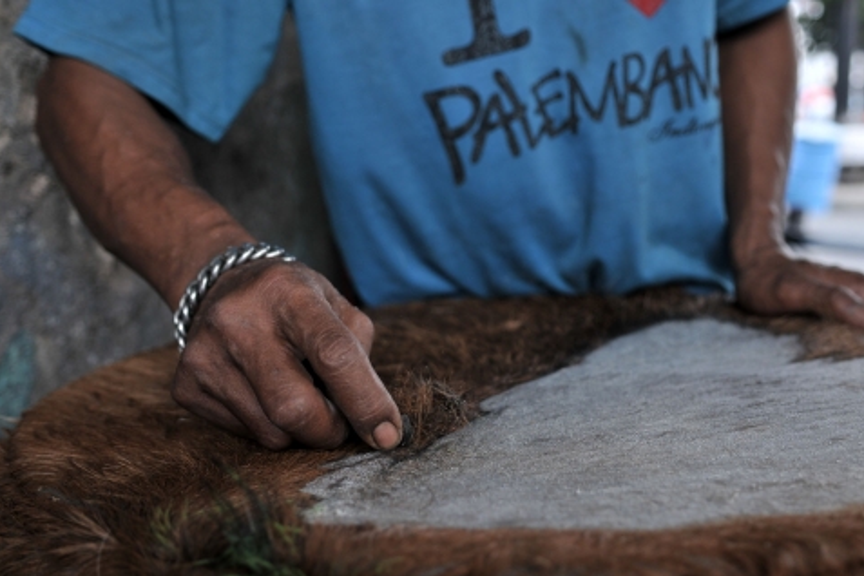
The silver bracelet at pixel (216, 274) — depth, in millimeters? It's roughly 763 millimeters from the lens.
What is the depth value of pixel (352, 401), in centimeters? Depth: 67.5 centimeters.
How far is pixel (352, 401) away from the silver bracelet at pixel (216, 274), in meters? That's roughly 0.139 meters.
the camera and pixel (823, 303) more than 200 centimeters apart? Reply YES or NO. NO
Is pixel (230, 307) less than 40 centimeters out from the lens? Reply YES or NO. NO
